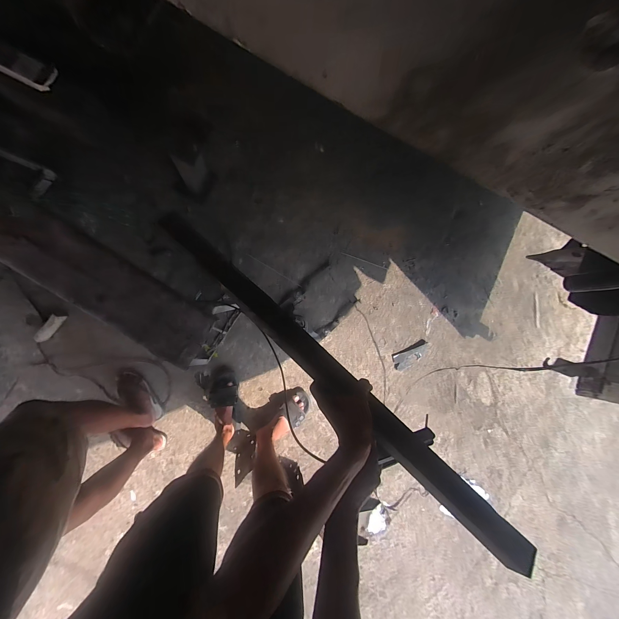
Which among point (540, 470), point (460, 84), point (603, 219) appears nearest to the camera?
point (460, 84)

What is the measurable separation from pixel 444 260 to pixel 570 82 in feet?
4.458

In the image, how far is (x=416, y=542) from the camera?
112.6cm

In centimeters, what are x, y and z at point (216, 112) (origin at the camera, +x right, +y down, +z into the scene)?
(-38.2, -81.1, 108.8)

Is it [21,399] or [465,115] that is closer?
[465,115]

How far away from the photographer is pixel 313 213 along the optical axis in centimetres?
120.4

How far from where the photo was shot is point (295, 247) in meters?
1.205

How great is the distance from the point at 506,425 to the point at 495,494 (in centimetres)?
30.1

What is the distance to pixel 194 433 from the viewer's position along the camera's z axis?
113.4 centimetres

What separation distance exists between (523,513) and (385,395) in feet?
2.604

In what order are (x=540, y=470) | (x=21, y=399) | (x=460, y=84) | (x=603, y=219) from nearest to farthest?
(x=460, y=84)
(x=603, y=219)
(x=21, y=399)
(x=540, y=470)

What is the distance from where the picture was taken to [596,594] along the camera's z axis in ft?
3.730

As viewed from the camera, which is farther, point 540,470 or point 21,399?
point 540,470

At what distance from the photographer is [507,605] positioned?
1109mm

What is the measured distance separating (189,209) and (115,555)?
3.609 feet

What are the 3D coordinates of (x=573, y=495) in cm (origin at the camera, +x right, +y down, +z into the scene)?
(119.4, 84.0, 119.7)

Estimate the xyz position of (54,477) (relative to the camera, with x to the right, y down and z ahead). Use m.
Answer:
(-0.492, 0.324, 0.510)

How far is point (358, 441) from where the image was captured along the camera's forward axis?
0.383 metres

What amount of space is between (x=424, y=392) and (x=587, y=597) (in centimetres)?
107.9

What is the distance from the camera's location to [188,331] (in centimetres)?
69.4

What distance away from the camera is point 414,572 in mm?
1119

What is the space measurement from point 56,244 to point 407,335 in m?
1.260

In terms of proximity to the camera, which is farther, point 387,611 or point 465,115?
point 387,611
